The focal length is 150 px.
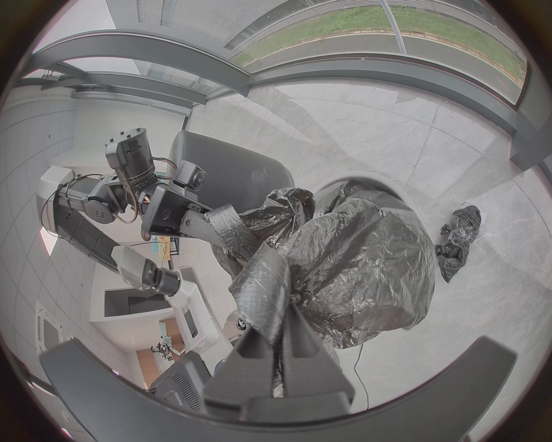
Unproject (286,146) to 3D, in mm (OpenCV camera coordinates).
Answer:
(46, -345, 647)

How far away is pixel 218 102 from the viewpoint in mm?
1367

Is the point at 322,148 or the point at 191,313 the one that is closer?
the point at 191,313

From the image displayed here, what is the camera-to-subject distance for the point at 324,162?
0.512m

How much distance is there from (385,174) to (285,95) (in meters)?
0.651

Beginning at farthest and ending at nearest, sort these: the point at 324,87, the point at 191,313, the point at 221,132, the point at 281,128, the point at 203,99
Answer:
the point at 203,99, the point at 221,132, the point at 281,128, the point at 324,87, the point at 191,313

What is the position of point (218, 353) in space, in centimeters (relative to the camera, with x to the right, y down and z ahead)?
(-13.6, 30.9, 26.5)

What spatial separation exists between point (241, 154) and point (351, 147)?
14.19 inches

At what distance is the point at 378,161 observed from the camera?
37.8 cm

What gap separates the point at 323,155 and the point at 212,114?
172.4 cm

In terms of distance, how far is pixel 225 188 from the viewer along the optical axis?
0.385 metres

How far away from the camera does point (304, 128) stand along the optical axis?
57.2 centimetres

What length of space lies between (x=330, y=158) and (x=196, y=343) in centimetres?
71.3

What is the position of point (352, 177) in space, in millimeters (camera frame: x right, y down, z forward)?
(128, -75, 229)

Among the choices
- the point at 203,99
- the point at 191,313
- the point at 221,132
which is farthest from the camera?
the point at 203,99

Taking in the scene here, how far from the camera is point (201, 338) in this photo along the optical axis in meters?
0.305

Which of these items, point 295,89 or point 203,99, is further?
point 203,99

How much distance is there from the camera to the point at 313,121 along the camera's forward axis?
537 mm

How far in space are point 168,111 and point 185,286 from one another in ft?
12.910

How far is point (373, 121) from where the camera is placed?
14.60 inches

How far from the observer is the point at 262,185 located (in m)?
0.467

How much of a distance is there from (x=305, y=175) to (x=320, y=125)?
213mm
